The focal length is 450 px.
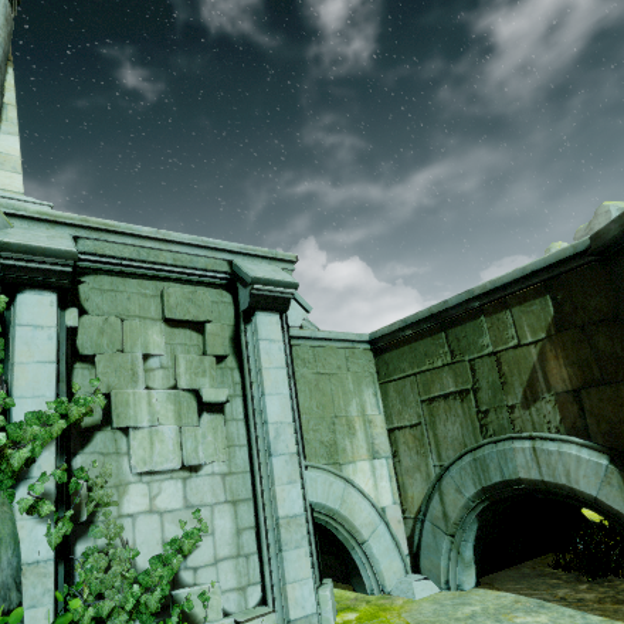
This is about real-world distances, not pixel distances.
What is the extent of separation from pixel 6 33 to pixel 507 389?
9.72m

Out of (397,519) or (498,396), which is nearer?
(498,396)

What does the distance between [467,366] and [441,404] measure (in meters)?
0.85

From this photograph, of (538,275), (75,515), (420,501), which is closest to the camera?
(75,515)

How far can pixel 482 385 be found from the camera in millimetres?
7725

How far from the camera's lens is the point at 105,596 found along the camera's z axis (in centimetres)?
503

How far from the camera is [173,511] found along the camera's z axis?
597 cm

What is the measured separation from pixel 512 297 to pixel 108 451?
6447 millimetres

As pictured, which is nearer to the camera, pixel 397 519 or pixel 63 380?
pixel 63 380

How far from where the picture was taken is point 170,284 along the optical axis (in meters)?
7.19

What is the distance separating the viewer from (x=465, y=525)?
25.1 ft

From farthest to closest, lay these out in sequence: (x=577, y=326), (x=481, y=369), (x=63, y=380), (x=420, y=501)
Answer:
(x=420, y=501) > (x=481, y=369) > (x=577, y=326) > (x=63, y=380)

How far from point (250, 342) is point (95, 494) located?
3228 millimetres

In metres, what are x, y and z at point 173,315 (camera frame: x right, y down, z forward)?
(-2.17, 0.07, 6.88)

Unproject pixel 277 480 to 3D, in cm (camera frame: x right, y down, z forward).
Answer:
(-54, 256, 667)

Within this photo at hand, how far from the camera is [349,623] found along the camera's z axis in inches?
255

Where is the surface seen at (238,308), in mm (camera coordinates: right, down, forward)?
(-1258, -33, 7568)

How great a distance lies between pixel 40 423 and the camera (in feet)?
16.3

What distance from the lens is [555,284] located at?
7.03 m

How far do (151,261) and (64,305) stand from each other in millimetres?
1514

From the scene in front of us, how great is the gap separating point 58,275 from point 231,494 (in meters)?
3.95

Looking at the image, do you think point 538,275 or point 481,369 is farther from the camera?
point 481,369

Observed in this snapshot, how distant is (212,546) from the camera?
6.12 m
